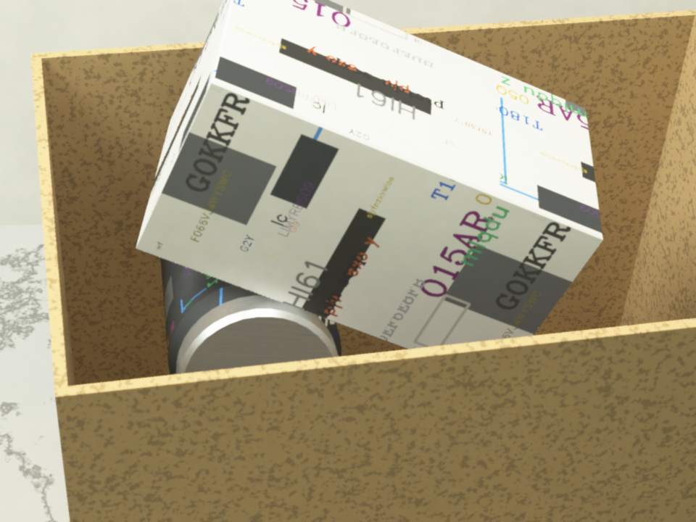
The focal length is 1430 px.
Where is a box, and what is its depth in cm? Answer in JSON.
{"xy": [373, 178], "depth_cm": 50.0}
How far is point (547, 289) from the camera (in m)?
0.527
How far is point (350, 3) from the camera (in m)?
0.982
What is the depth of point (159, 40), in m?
0.988
